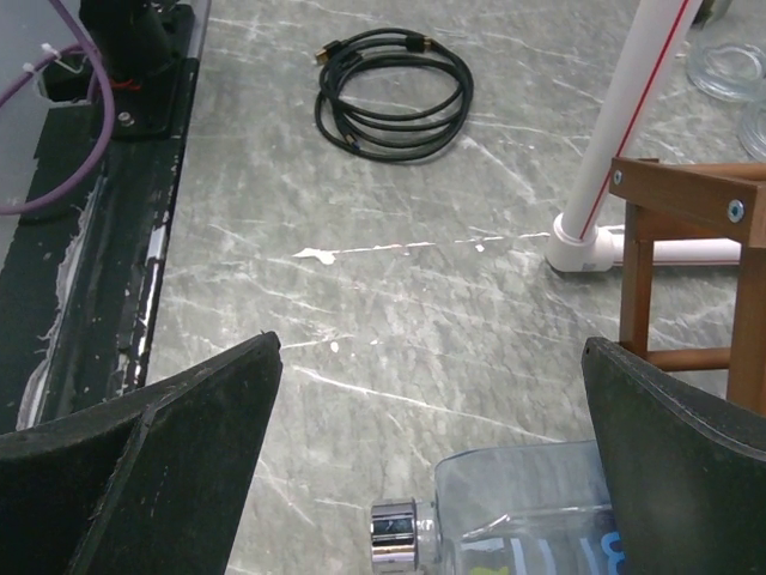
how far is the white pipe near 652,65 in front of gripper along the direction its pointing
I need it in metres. 0.160 metres along the approach axis.
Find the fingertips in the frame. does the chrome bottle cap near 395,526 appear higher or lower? The chrome bottle cap near 395,526 is lower in the frame.
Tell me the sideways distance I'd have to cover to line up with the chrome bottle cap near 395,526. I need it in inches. I'd say 0.8 inches to the left.
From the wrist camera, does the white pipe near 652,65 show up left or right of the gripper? My answer: right.
